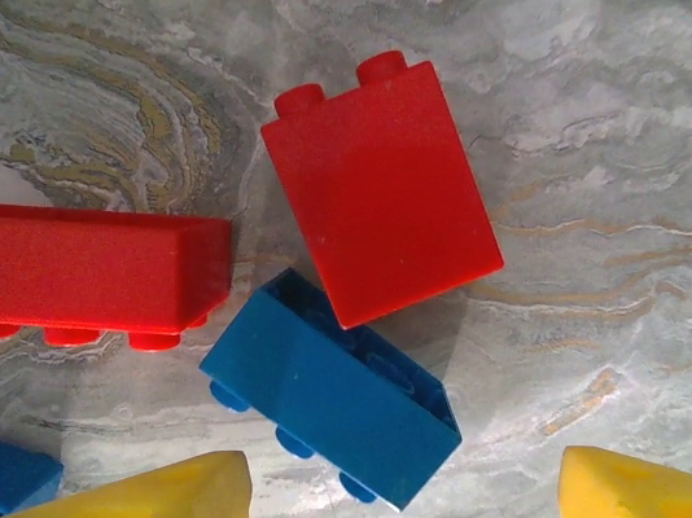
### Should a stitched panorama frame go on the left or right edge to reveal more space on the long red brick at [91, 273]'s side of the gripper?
left

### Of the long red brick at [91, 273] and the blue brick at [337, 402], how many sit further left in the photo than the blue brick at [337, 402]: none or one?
one

